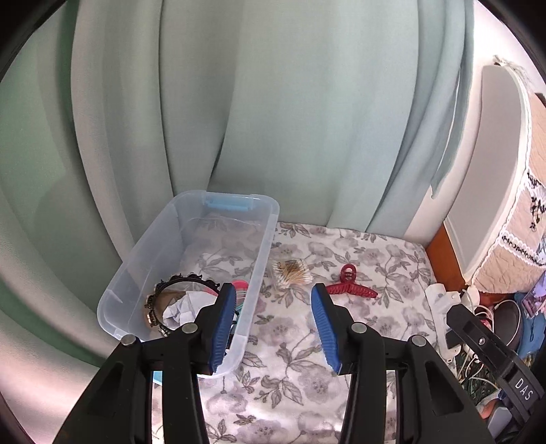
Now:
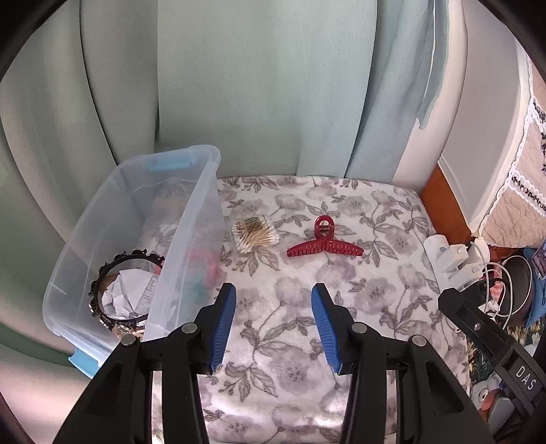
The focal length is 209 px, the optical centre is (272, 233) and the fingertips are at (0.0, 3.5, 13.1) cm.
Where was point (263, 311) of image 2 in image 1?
[296, 336]
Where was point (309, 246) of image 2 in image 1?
[334, 287]
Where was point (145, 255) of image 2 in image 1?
[202, 280]
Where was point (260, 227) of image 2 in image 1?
[298, 269]
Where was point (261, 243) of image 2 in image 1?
[297, 282]
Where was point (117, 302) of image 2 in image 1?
[184, 317]
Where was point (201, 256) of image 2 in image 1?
[244, 287]
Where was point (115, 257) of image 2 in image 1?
[171, 277]
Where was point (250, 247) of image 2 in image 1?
[288, 284]
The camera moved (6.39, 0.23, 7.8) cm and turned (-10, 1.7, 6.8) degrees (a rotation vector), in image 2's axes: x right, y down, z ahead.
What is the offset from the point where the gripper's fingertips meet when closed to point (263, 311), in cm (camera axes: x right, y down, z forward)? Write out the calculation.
Match in image 1: (296, 336)
Lens distortion: too large to triangulate
Estimated depth ≈ 29.4 cm
Right of the camera ≈ -1.2 cm
Down from the camera ≈ 11.5 cm
Offset = (right, down, depth) − fingertips = (-1.2, 11.5, 29.4) − (0.0, 3.5, 13.1) = (-1.2, 8.0, 16.3) cm
Between the fingers? no
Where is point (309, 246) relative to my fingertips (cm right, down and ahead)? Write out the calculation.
Match in image 1: (334, 287)
Lens distortion: too large to triangulate
Estimated depth ≈ 32.9 cm
Right of the camera = (x − centre x) × depth ÷ focal length = (309 − 272) × 32.9 ÷ 209 = 5.8 cm
Down from the camera = (y − centre y) × depth ÷ focal length = (246 − 233) × 32.9 ÷ 209 = 2.0 cm
Offset = (right, down, depth) − fingertips = (5.8, 2.0, 32.9) − (0.0, 3.5, 13.1) = (5.8, -1.5, 19.8) cm
Between the fingers? no
